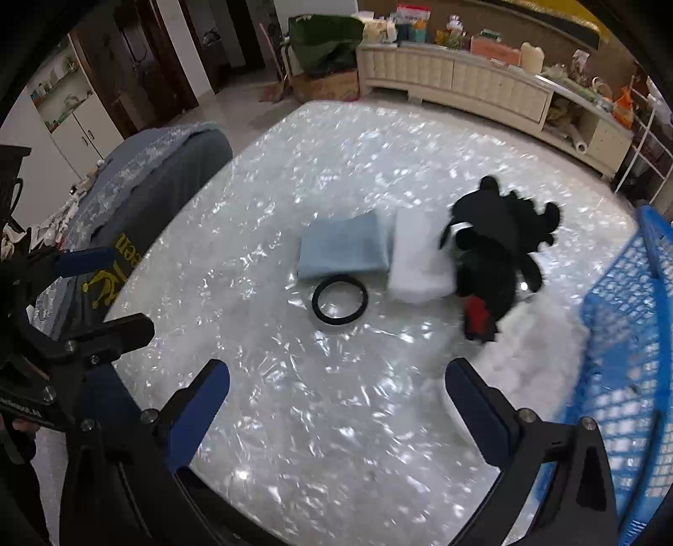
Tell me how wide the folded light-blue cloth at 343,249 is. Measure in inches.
~3.5 inches.
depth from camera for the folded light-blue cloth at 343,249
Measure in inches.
~9.2 inches.
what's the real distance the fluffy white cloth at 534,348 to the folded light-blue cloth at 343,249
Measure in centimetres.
~18.8 centimetres.
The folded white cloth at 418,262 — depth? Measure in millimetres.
~206 millimetres.
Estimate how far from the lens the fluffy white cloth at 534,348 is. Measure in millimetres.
~154 millimetres.
